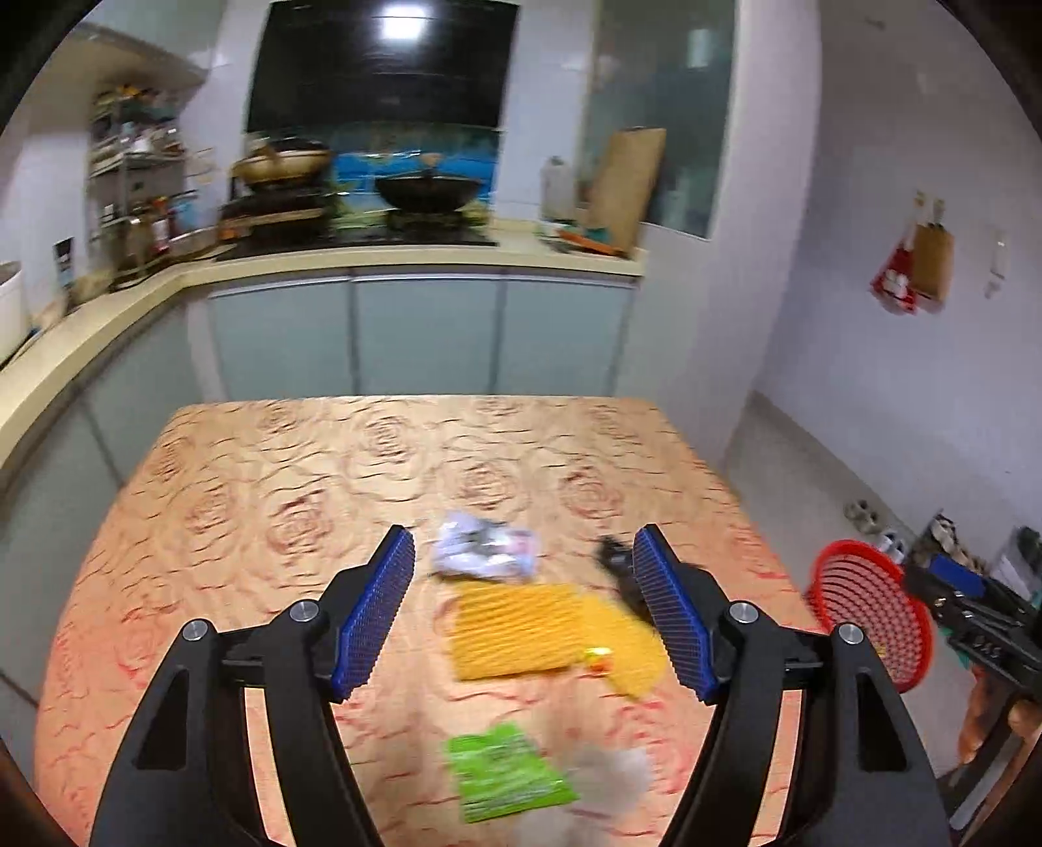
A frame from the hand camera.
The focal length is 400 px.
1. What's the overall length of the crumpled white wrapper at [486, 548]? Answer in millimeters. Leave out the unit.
72
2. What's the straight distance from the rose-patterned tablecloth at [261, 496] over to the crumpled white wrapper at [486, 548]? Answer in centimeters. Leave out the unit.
21.6
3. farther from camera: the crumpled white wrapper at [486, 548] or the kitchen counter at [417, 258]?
kitchen counter
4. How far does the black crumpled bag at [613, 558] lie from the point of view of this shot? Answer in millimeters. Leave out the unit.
291
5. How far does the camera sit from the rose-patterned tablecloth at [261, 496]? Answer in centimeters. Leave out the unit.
30.6
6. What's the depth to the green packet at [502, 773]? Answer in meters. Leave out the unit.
0.146
